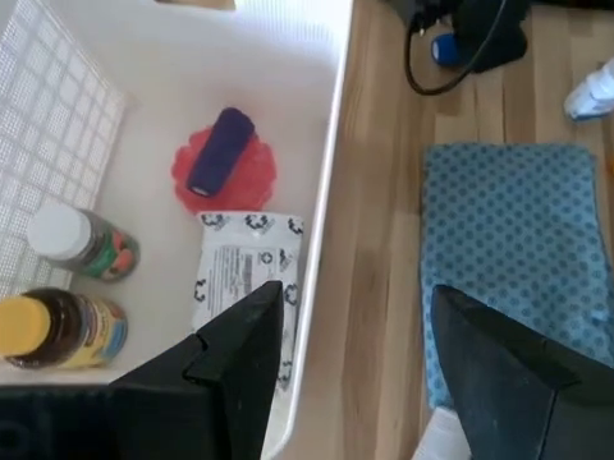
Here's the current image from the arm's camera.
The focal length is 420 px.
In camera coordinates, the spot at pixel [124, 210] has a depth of 51cm.
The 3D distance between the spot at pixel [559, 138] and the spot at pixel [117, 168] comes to 57cm.
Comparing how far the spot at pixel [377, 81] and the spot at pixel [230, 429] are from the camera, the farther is the spot at pixel [377, 81].
